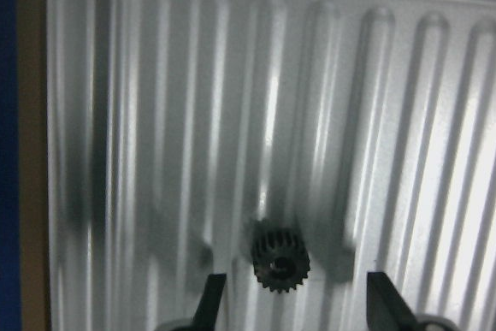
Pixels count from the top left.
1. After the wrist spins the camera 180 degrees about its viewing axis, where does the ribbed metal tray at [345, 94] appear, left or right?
Left.
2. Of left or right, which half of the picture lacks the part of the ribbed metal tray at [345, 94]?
Left.
